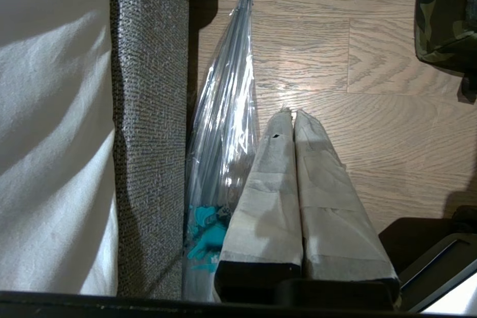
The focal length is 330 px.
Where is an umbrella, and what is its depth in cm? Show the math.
Pixel: (224, 134)
Edge pixels: (194, 123), (256, 134)
Size in the image = √((256 − 194)² + (134 − 123)²) = 63 px
Real size ≈ 10.6 cm
Depth = focal length × real size ÷ size in the image = 330 × 10.6 ÷ 63 = 55.5 cm
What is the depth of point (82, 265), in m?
0.215
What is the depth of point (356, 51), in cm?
58.6
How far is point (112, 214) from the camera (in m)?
0.254
